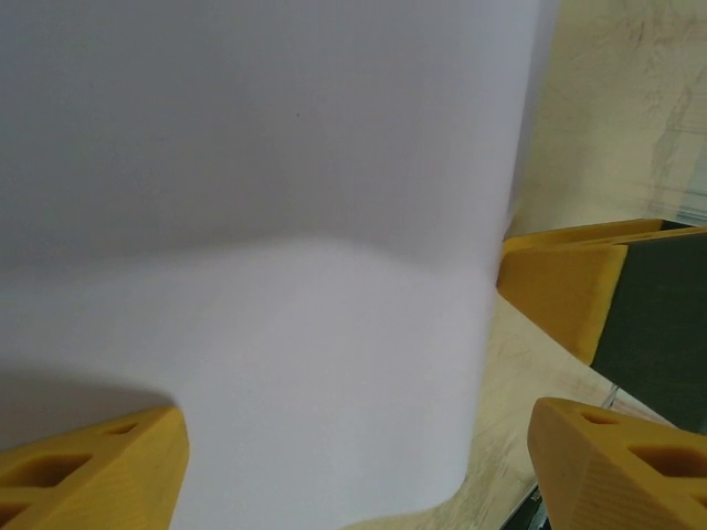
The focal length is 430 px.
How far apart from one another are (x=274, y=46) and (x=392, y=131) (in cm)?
3.9

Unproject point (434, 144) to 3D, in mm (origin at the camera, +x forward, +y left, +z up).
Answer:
(122, -24, 33)

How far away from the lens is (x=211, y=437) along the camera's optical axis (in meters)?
0.099

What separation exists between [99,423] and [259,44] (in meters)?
0.077

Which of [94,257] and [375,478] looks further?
[375,478]

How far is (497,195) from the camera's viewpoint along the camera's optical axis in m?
0.154

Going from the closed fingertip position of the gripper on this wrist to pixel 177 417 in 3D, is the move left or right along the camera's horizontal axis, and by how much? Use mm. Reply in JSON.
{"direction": "left", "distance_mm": 37}

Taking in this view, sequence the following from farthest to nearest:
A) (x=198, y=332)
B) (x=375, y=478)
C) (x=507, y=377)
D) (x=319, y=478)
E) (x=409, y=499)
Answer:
(x=507, y=377)
(x=409, y=499)
(x=375, y=478)
(x=319, y=478)
(x=198, y=332)

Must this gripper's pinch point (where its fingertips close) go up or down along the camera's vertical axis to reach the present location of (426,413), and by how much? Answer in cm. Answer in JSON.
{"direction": "down", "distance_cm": 2.6}

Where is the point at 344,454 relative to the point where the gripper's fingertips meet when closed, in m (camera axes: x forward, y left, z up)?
(0.048, 0.002, -0.029)

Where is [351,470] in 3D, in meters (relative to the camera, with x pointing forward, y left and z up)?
(0.149, -0.001, -0.072)

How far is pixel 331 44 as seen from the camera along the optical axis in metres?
0.089

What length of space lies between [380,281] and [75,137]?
82mm

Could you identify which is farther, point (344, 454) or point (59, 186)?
point (344, 454)

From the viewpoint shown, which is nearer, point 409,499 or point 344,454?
point 344,454

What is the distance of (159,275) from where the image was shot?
0.080 m

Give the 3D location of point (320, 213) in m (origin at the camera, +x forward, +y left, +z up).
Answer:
(0.101, 0.007, 0.011)

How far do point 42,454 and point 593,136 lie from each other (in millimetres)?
255

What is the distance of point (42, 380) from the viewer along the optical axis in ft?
0.234

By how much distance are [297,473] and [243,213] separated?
0.082 meters

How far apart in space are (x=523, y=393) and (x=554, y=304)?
0.584 feet

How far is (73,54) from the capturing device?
61 millimetres

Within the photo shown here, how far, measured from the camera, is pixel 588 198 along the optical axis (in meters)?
0.249

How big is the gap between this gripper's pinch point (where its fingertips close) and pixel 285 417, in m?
0.028

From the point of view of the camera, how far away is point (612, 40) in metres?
0.200

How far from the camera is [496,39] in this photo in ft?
0.417

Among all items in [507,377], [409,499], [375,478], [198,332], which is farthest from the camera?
[507,377]
